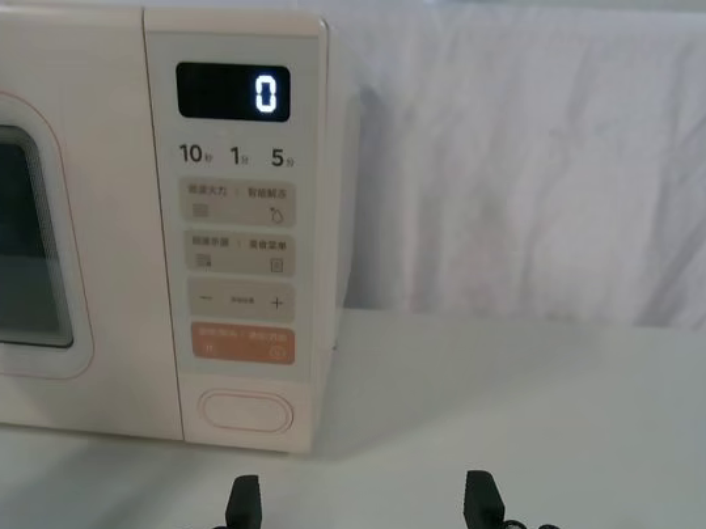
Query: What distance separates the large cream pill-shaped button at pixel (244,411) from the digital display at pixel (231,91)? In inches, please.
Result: roughly 6.9 in
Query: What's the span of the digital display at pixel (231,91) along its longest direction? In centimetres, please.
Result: roughly 5.2 cm
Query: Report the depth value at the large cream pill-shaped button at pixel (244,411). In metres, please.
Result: roughly 0.307 m
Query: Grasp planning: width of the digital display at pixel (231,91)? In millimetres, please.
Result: roughly 24 mm
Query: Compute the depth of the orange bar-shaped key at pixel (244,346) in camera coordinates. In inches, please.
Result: roughly 11.3 in
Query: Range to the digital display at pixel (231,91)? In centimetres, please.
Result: roughly 23.2 cm
